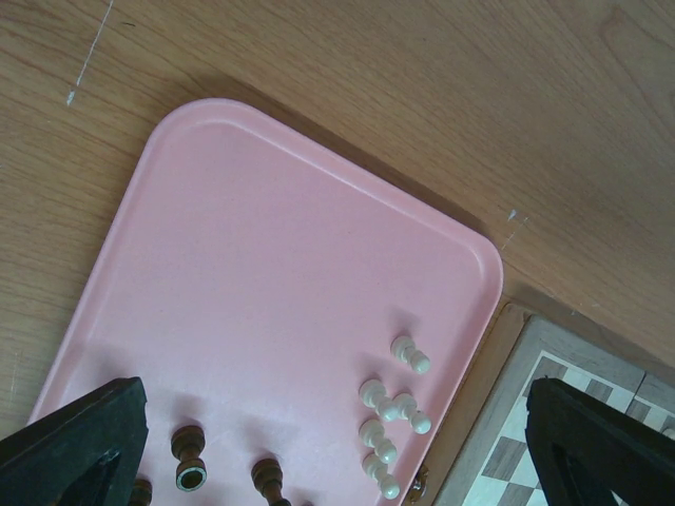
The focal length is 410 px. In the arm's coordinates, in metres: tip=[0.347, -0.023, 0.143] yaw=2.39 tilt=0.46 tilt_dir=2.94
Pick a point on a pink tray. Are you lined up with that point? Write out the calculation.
Pink tray: at (264, 269)
Where the gripper would land: (240, 276)
Offset right in the image ≈ 0.013 m
Offset up in the image ≈ 0.002 m
Image right, in the arm's axes = (cos(yaw), sin(yaw)) = (cos(2.39), sin(2.39)) = (-0.731, 0.683)
Image up, in the arm's axes = (-sin(yaw), cos(yaw)) = (-0.683, -0.731)
Move = offset right * image right + offset up * image up = 0.013 * (-0.731, 0.683) + 0.002 * (-0.683, -0.731) = (-0.011, 0.007) m
Goal = tip + move = (0.347, -0.023) + (-0.011, 0.007) = (0.336, -0.016) m
Length of the move = sqrt((-0.011)^2 + 0.007^2) = 0.013 m
Lined up (within 0.02 m)? 0.013 < 0.02, so yes
